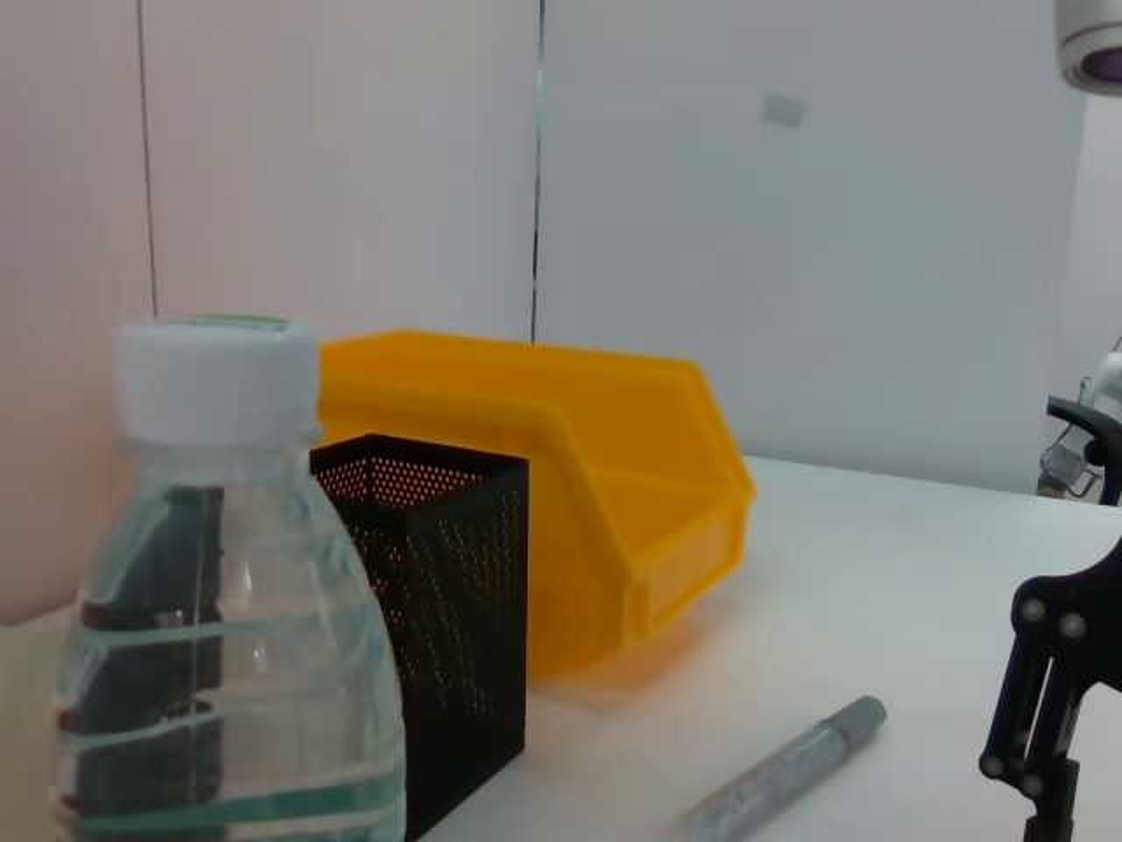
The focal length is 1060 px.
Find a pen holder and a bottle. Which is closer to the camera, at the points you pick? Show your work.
Pen holder: pixel (433, 516), depth ≈ 31.9 cm
Bottle: pixel (228, 700), depth ≈ 16.6 cm
Compare the depths: 16.6 < 31.9
Answer: bottle
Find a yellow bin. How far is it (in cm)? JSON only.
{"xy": [640, 483], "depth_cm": 52.9}
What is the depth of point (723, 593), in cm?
54.8
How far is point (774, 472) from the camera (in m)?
0.785
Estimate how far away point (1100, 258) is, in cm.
209.9
